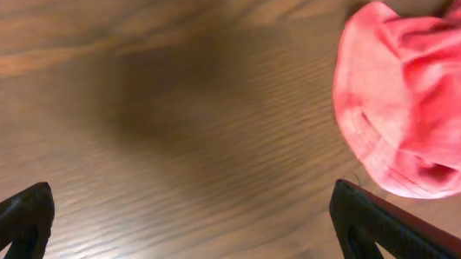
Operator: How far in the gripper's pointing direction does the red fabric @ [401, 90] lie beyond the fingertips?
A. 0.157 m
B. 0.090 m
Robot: A
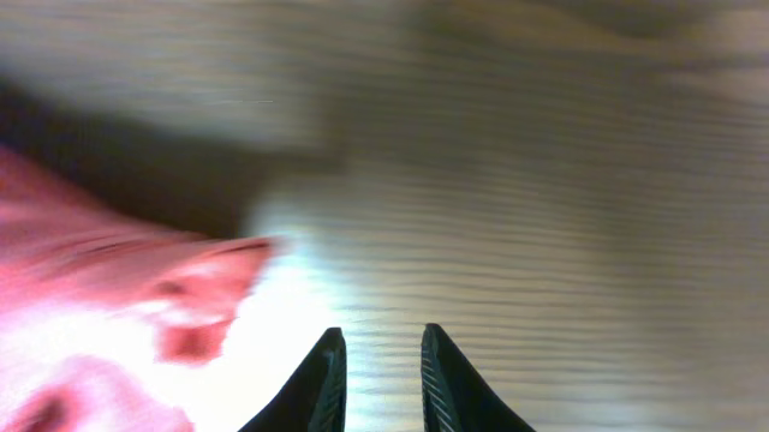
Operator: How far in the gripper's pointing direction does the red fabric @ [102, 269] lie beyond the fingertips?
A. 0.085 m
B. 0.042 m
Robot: B
